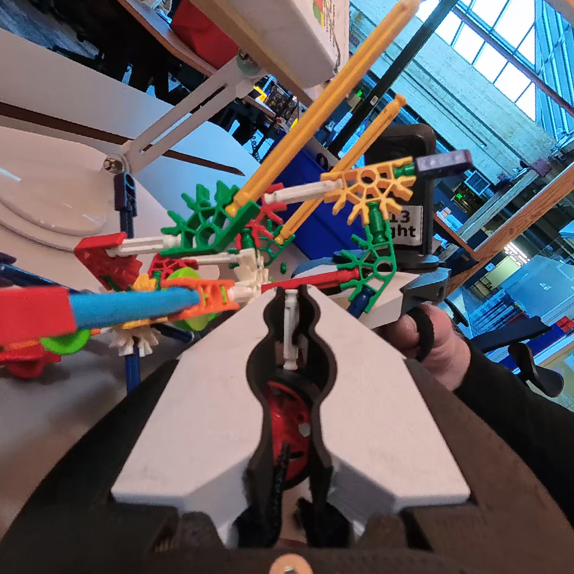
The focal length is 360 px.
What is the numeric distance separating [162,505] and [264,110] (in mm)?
3106

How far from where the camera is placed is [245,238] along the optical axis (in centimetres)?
15.0

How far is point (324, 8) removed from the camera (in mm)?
285

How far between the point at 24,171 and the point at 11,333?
0.23m

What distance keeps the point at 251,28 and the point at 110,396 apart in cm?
19.2

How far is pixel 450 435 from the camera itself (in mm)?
70

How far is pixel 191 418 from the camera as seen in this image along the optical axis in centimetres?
7.6

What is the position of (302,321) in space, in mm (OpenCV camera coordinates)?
(6, 14, 129)

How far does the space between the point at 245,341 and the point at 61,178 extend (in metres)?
0.23

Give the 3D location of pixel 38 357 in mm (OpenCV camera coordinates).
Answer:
(-100, 30, 145)

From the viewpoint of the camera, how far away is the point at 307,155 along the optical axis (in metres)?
0.49

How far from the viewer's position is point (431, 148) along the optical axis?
0.786 ft

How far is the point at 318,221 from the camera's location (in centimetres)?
51.5

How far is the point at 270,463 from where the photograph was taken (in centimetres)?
7.4

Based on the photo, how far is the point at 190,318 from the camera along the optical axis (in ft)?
0.37

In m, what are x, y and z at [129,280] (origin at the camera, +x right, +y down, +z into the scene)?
(-0.063, -0.001, 0.148)
